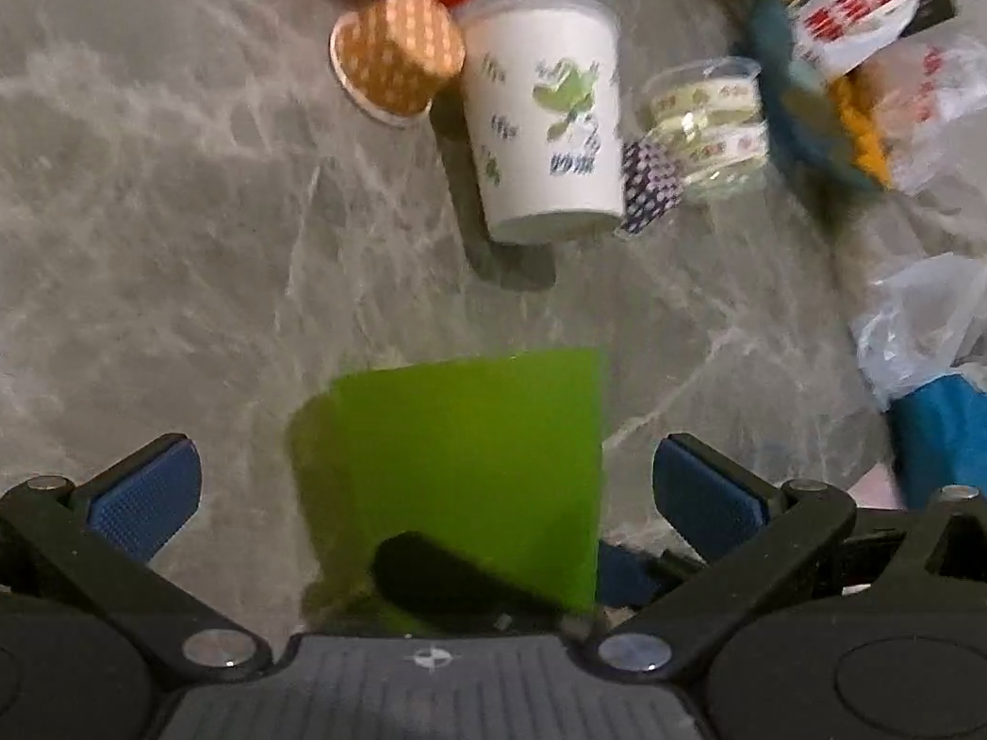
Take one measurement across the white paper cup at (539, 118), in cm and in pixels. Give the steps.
Real size ≈ 5.6 cm
Edge pixels: (467, 123), (620, 114)
Apparent size = √((620 − 467)² + (123 − 114)²) = 153 px
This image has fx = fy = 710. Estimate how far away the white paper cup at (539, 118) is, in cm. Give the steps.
Depth = focal length × real size ÷ apparent size = 710 × 5.6 ÷ 153 = 26.0 cm
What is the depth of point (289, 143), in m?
0.219
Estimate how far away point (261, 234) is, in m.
0.202
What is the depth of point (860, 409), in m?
0.560
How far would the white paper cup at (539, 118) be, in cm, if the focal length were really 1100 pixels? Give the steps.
Depth = focal length × real size ÷ apparent size = 1100 × 5.6 ÷ 153 = 40.3 cm
